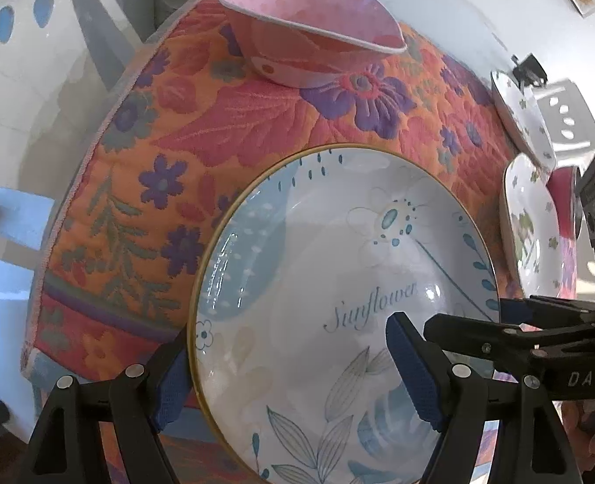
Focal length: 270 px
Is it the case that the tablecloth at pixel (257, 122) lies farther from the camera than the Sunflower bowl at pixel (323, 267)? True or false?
true
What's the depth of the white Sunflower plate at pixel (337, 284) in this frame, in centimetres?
14 cm
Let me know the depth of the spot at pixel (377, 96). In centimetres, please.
20 cm
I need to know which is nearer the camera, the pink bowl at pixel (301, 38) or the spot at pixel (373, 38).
the pink bowl at pixel (301, 38)
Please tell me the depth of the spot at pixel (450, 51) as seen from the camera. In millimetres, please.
304 mm
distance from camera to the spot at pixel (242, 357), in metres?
0.10 m
